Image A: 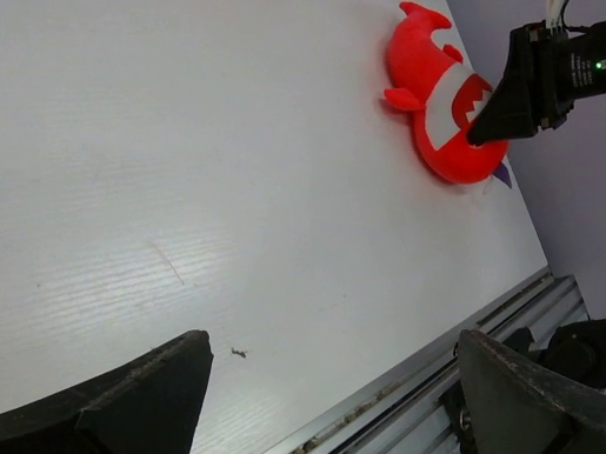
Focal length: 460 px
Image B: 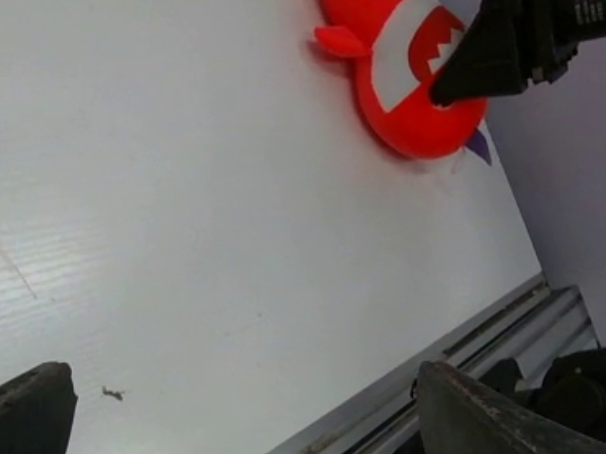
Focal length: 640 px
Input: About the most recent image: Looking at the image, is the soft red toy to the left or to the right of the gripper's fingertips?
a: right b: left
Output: a
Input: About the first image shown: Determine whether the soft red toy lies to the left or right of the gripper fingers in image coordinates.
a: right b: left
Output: a
